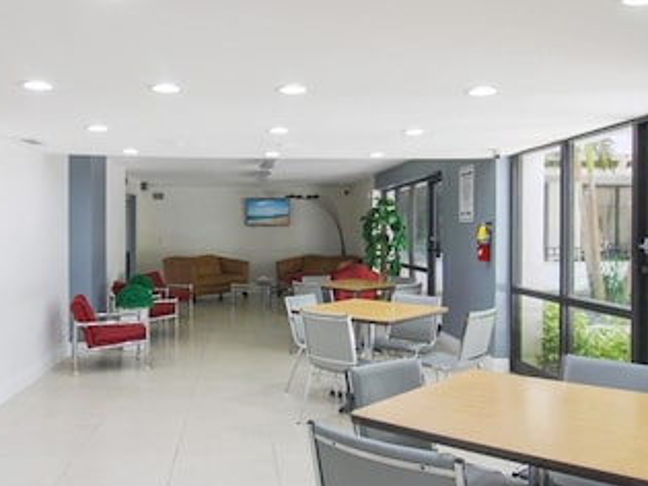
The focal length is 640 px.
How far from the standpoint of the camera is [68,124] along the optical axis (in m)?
4.55

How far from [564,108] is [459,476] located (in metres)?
3.29

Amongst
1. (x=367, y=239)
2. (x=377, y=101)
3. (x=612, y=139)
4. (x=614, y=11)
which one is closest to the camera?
(x=614, y=11)

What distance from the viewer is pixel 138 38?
2.63 metres

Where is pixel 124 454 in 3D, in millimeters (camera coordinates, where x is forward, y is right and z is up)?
(3944, -1286, -1356)

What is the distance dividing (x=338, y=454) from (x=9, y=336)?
4.49 meters

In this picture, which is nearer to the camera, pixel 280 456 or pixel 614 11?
pixel 614 11

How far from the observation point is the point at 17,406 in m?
4.96

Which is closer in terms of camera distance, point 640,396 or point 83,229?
point 640,396

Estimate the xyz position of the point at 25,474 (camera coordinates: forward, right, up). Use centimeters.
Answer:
(356, -176, -136)

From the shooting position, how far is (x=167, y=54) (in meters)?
2.87

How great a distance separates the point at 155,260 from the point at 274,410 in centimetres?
884

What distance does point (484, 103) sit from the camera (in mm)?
4075

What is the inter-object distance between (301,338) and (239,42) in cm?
330

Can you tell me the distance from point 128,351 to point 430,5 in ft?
20.3

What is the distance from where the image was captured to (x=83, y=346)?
722 centimetres

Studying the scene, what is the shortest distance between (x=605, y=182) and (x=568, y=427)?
3.55 meters

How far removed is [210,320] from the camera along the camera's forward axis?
10.2 m

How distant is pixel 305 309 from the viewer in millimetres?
5086

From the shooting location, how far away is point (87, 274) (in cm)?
729

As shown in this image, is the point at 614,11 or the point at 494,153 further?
the point at 494,153

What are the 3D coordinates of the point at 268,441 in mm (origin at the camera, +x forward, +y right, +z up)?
(4256, -387, -1351)

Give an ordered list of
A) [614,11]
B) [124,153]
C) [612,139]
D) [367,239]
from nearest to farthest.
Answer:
[614,11] → [612,139] → [124,153] → [367,239]
